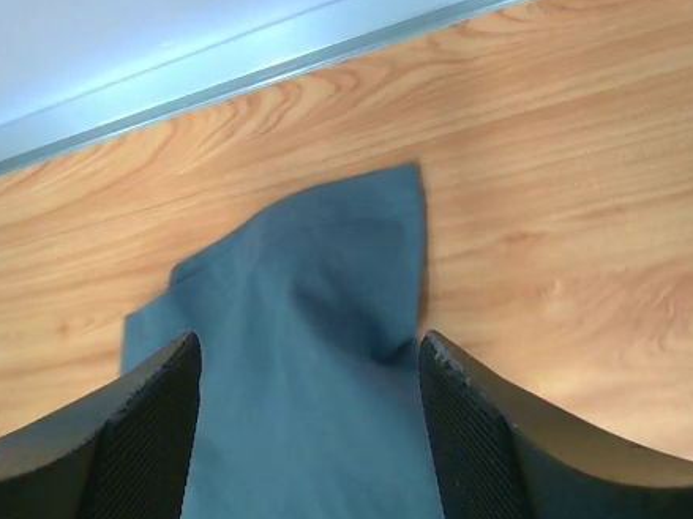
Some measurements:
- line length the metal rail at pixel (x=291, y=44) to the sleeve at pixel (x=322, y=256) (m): 0.110
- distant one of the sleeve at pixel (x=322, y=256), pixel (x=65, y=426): sleeve at pixel (x=322, y=256)
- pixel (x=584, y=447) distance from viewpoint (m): 0.081
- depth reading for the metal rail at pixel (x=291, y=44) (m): 0.306
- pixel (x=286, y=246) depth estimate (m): 0.287
